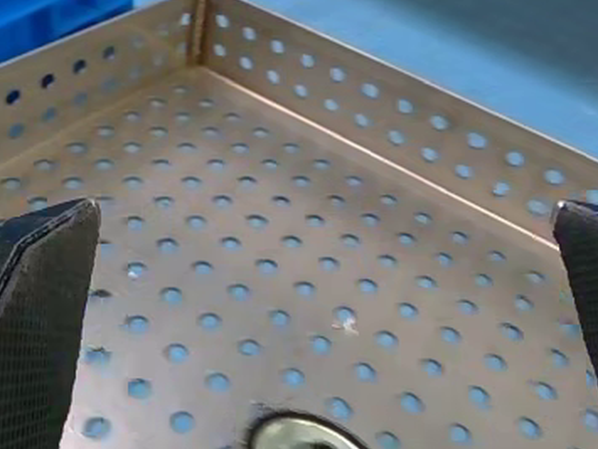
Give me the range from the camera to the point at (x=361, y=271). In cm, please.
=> 22.4
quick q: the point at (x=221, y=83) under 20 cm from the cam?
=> no
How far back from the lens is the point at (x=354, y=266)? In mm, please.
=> 225
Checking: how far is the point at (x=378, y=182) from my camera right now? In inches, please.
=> 10.2
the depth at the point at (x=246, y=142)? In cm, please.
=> 26.4
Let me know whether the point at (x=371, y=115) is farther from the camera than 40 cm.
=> no
